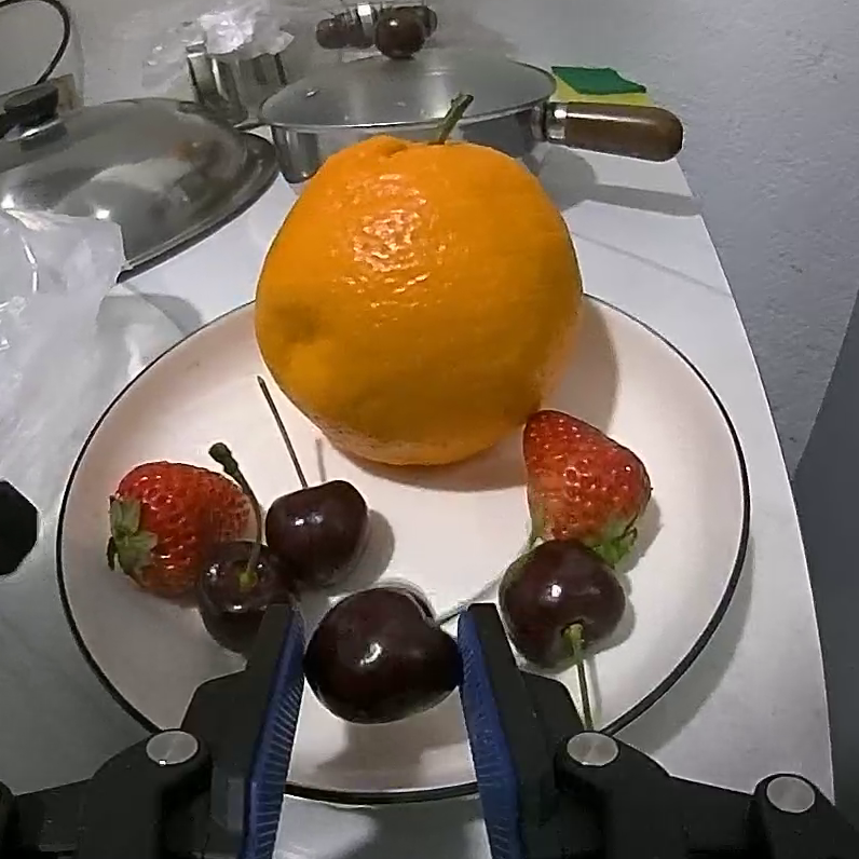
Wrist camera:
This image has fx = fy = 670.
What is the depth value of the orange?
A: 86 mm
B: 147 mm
B
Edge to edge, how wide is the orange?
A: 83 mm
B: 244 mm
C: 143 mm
A
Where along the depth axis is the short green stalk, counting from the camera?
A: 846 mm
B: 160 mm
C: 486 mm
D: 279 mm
B
